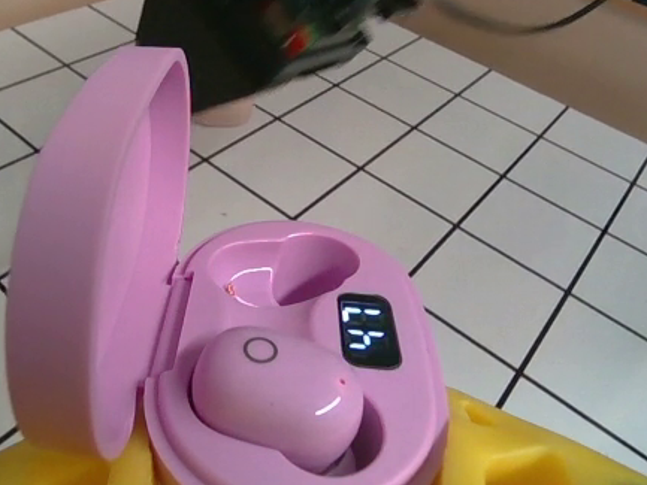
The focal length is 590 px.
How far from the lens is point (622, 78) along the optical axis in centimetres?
71.3

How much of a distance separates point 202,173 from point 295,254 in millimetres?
408

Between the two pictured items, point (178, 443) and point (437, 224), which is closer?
point (178, 443)

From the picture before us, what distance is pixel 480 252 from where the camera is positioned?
494 millimetres

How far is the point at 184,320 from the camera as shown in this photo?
0.085 meters

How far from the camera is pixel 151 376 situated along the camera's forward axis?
7.6 cm

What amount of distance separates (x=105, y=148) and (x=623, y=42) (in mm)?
766

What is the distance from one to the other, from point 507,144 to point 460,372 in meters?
0.298

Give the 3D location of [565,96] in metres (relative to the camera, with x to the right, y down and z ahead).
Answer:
(0.304, -0.185, 0.759)

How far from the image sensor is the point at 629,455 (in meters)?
0.389

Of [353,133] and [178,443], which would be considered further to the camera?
[353,133]

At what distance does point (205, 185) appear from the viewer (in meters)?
0.487

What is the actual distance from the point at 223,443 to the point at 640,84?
0.772m

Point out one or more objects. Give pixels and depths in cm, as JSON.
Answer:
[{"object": "pink charging case", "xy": [399, 446], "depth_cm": 7.0}, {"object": "lid", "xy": [94, 254], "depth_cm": 5.3}, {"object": "lit display", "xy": [368, 332], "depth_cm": 8.6}]

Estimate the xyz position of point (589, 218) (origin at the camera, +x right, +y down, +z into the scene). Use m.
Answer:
(0.241, -0.023, 0.555)

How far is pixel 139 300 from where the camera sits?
87 mm

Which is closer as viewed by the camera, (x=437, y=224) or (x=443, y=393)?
(x=443, y=393)

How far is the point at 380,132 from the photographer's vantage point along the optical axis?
0.590 m
